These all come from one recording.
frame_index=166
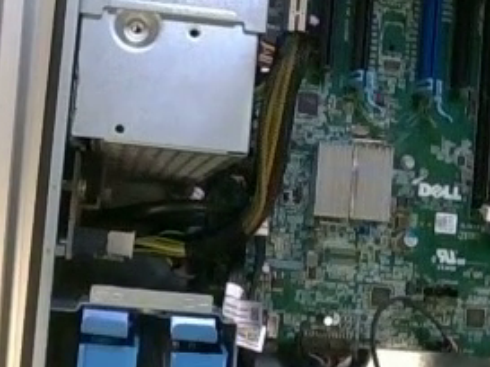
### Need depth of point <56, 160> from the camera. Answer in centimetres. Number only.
23.1

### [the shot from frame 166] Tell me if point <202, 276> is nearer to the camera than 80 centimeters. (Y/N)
Y

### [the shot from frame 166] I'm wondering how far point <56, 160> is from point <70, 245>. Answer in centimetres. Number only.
3.9

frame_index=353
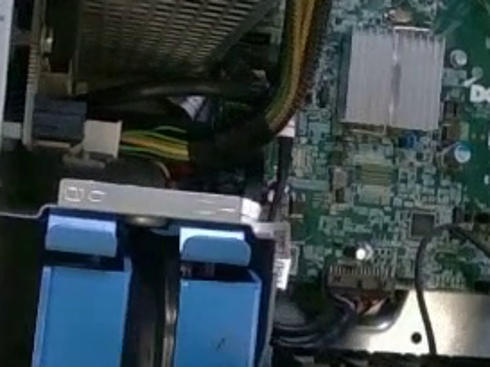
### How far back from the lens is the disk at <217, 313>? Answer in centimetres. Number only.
17.0

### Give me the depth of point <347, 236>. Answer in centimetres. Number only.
32.2

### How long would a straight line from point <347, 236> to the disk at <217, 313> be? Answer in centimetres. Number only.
16.1

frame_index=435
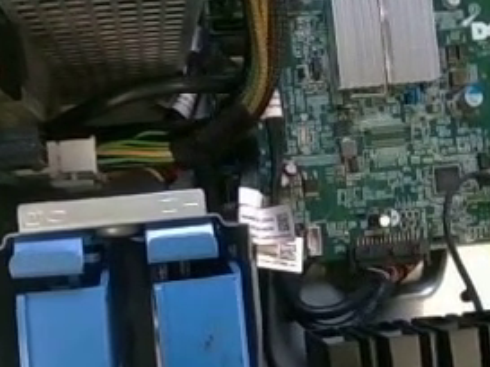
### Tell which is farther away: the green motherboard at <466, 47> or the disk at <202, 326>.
green motherboard

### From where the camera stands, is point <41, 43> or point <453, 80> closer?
point <41, 43>

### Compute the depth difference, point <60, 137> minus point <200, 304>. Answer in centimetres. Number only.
5.8

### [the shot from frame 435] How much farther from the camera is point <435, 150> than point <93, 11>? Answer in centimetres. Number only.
12.6

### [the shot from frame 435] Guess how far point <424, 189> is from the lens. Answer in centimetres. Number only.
31.4

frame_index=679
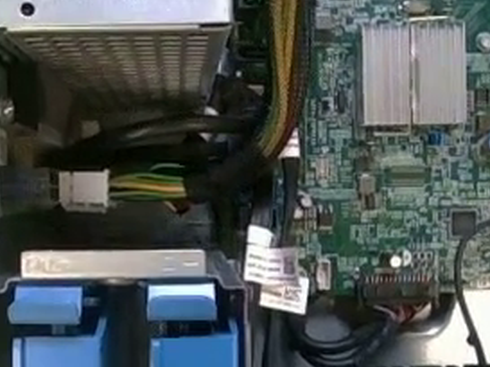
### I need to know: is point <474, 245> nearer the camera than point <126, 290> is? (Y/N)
N

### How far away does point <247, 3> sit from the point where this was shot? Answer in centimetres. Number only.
28.6

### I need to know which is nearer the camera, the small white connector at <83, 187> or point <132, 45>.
point <132, 45>

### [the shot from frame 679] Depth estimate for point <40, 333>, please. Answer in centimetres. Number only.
16.5

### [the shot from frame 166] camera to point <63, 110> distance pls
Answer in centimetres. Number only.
23.3

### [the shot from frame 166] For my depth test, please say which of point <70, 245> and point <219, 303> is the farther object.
point <219, 303>

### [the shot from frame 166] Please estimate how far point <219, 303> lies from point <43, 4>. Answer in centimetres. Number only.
20.2

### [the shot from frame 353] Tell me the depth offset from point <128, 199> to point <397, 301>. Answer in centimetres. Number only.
17.5

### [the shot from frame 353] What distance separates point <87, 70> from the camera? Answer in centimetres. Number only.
29.0

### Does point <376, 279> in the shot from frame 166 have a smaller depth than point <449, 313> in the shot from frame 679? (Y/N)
N

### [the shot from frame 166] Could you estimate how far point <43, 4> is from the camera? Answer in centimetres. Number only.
40.6

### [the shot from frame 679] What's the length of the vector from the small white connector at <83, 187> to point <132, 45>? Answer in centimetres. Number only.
5.8

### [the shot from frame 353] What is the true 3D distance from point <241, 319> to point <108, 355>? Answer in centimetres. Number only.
3.3

